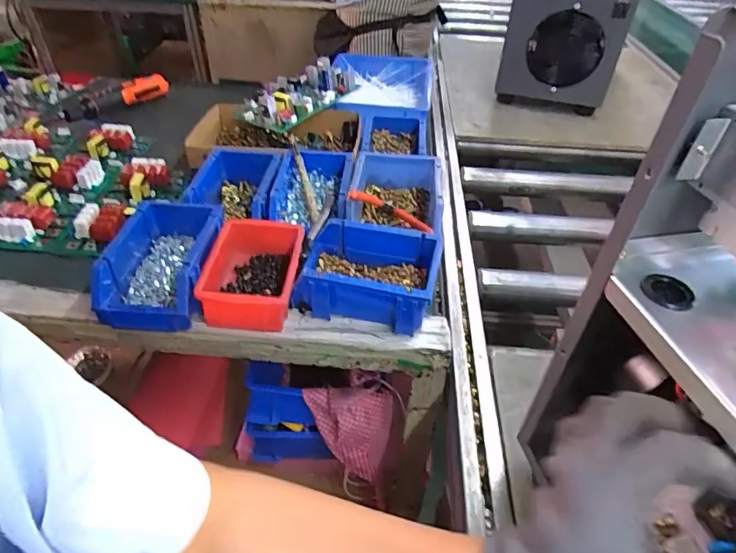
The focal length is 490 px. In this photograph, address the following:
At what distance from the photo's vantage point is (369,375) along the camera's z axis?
2.220ft

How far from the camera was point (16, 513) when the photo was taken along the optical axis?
0.22 meters

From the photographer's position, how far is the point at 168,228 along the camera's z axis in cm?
61.7

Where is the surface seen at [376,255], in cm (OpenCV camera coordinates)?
(1.0, -2.6, 59.1)

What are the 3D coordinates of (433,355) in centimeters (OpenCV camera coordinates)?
(7.1, 8.5, 52.7)

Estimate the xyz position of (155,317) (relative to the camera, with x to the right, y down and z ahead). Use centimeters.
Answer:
(-22.2, 4.3, 50.8)

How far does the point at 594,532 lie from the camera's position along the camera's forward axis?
0.23 meters

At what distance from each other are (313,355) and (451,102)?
2.828 ft

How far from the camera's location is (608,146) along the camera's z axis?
1.01 meters

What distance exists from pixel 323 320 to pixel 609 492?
1.202 ft

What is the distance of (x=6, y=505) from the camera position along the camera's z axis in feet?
0.70

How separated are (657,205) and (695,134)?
48 millimetres

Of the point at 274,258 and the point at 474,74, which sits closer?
the point at 274,258

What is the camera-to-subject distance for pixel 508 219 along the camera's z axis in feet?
2.65

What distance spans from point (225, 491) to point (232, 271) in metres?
0.33

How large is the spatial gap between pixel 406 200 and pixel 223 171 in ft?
0.90

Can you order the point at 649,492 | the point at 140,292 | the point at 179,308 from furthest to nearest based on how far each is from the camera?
the point at 140,292 > the point at 179,308 > the point at 649,492

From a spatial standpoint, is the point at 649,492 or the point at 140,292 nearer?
the point at 649,492

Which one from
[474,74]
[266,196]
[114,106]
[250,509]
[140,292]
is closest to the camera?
[250,509]

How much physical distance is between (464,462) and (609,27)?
0.95 m

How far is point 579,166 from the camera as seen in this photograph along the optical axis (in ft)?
3.40

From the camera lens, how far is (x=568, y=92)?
1062 millimetres

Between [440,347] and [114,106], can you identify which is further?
[114,106]
